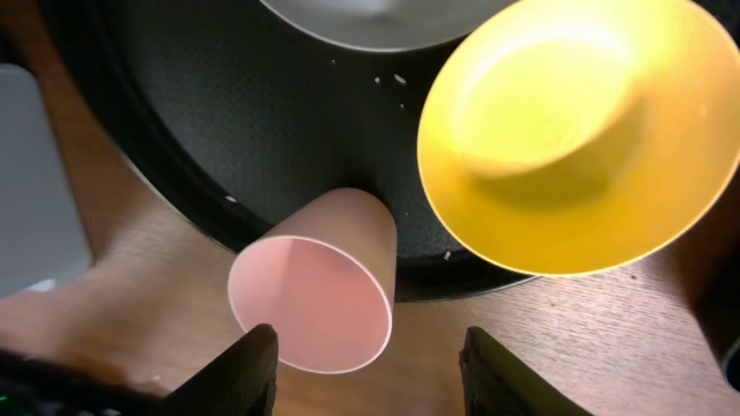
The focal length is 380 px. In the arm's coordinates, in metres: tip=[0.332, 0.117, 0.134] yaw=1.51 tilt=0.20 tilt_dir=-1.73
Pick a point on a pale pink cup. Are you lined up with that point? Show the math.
Pale pink cup: at (312, 276)
Spot straight below the gripper: (415, 175)
Offset right in the image ~ -0.052 m
Offset up in the image ~ -0.053 m
Image right, in the arm's axes = (cos(yaw), sin(yaw)) = (cos(1.51), sin(1.51)) = (0.061, 0.998)
Image up, in the arm's axes = (-sin(yaw), cos(yaw)) = (-0.998, 0.061)
Move = offset right * image right + offset up * image up = -0.052 * (0.061, 0.998) + (-0.053) * (-0.998, 0.061) = (0.050, -0.055) m
New position = tip + move = (0.332, 0.117) + (0.050, -0.055) = (0.382, 0.062) m
Distance to move = sqrt(0.050**2 + (-0.055)**2) = 0.074 m
Lined up (within 0.02 m)? 0.074 >= 0.02, so no
